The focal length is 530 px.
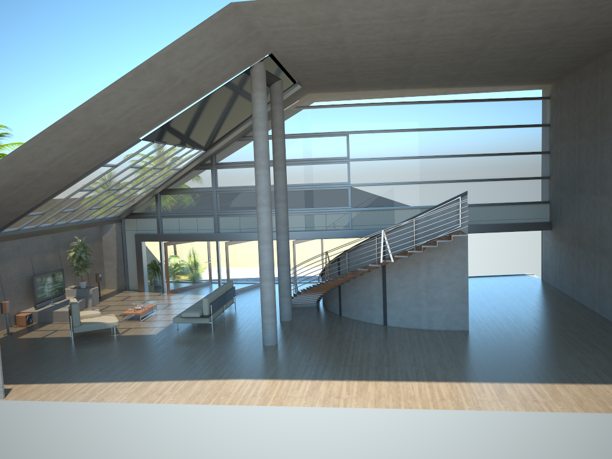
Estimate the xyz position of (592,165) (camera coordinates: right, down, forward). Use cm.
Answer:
(822, -183, 1520)

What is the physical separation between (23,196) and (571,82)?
52.8 feet

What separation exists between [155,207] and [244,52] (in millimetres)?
10425

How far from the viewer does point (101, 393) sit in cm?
1051

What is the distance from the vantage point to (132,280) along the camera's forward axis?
21.2 metres

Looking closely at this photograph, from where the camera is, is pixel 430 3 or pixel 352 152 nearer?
pixel 430 3

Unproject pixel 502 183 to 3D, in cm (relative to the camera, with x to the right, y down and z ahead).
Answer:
(708, -165, 1910)

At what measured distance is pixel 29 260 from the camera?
55.7 ft

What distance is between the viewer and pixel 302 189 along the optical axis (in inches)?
753

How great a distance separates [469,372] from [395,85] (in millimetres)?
10219

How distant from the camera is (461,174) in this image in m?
19.0

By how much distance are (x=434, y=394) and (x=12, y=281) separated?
13071 mm

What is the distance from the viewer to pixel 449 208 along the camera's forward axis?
13623mm

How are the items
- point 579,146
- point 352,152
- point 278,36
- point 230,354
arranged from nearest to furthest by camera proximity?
point 278,36, point 230,354, point 579,146, point 352,152

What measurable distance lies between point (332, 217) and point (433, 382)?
9.49 meters

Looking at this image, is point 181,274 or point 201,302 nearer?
point 201,302

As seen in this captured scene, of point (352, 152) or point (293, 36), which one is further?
point (352, 152)

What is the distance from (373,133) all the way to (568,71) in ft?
20.9

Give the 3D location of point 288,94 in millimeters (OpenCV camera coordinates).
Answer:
(-540, -4276, 16815)

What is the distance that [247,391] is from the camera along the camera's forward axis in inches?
406

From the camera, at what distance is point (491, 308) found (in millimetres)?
16109

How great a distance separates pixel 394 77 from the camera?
16.3 metres

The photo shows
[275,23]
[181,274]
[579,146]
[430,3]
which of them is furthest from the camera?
[181,274]
